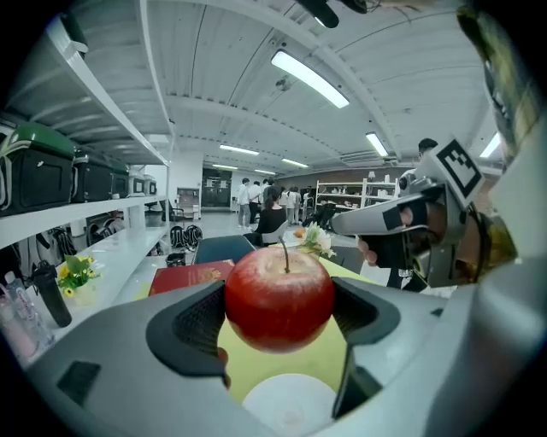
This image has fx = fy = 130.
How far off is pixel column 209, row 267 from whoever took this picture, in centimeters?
I'd estimate 40.8 centimeters.
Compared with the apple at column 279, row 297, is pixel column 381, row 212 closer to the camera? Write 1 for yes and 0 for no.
0
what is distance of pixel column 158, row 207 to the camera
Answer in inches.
It's 160.5 inches away.
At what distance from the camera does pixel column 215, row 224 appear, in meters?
Approximately 4.272 meters.
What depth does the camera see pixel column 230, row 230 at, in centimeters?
Approximately 373.7 centimeters.
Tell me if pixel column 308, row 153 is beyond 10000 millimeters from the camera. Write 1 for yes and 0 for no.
0
